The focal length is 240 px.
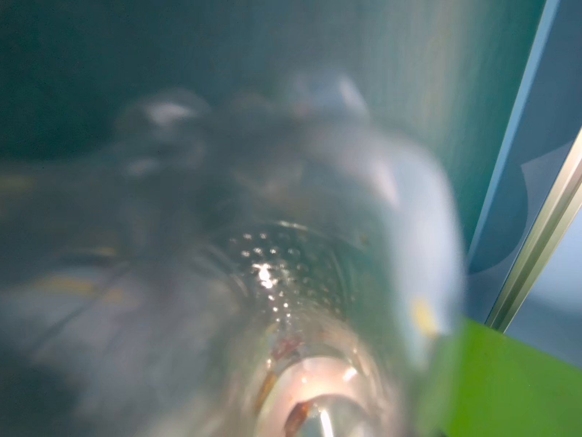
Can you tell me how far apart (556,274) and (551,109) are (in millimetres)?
226

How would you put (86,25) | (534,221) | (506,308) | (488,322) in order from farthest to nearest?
(488,322), (506,308), (534,221), (86,25)

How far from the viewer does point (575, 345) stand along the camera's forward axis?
0.344 m

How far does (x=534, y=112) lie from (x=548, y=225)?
0.393 ft

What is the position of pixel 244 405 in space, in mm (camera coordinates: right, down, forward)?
(-15, 60, 80)

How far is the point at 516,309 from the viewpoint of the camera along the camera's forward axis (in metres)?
0.339

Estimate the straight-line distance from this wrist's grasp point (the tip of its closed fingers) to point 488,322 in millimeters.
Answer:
453

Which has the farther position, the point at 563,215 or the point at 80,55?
the point at 563,215

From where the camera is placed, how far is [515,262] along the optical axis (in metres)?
0.310

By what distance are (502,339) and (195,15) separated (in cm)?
43.7

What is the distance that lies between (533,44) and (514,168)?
129 mm

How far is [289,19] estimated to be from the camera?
0.214ft

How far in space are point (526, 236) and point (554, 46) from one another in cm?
19.1

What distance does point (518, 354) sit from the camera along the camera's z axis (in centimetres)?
28.3

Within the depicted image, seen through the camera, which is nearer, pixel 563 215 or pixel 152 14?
pixel 152 14

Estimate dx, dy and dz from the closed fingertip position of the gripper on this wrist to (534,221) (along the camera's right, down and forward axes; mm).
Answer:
(291, -55, 186)

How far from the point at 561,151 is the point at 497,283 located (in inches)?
8.34

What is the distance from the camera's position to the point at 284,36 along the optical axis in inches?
2.59

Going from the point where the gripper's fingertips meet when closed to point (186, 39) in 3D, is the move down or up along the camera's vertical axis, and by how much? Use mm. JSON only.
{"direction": "up", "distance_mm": 91}

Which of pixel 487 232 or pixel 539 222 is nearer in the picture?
pixel 539 222

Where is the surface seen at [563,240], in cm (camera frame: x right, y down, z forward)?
(36.3, 2.7, 29.7)

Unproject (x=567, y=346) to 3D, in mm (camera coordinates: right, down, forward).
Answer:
(454, 194, 354)

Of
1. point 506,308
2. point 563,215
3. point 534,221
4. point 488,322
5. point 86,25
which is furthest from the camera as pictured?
point 488,322

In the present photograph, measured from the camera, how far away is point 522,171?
0.291m

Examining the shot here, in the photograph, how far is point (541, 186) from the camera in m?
0.279

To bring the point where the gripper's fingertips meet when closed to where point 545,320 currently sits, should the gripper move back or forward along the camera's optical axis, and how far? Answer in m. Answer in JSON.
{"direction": "forward", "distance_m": 0.273}

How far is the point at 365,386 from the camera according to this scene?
12.4 centimetres
